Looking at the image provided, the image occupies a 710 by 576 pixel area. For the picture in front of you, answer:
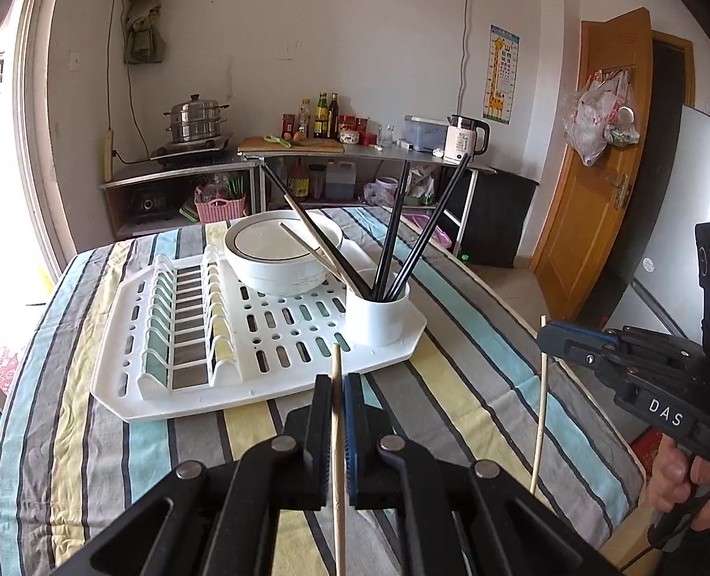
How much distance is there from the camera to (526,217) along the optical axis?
1.864m

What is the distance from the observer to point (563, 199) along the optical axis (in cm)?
166.6

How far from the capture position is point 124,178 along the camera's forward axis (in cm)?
96.6

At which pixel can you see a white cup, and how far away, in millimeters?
[377,318], 311 millimeters

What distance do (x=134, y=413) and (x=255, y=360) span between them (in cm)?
14.1

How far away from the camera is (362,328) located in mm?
325

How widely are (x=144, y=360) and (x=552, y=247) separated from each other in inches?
88.33

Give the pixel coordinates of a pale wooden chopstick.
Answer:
[337,468]

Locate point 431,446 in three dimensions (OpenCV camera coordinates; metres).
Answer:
(0.073, 0.145, 0.250)

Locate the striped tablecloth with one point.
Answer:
(480, 320)

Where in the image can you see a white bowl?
(280, 259)

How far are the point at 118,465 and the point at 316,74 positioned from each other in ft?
5.657

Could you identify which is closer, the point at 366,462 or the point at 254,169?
the point at 366,462

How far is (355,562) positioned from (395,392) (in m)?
0.175

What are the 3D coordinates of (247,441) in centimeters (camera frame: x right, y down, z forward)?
(-9.3, 13.5, 23.3)

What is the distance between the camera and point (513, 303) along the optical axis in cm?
171.0

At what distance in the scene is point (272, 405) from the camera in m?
0.269

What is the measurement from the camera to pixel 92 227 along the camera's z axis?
0.908 meters

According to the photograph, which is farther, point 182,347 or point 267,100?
point 267,100

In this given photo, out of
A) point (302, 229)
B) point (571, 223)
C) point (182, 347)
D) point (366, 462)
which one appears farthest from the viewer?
point (571, 223)

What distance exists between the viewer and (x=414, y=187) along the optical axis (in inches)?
65.13

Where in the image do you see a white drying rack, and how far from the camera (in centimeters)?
(201,399), 24.8 centimeters
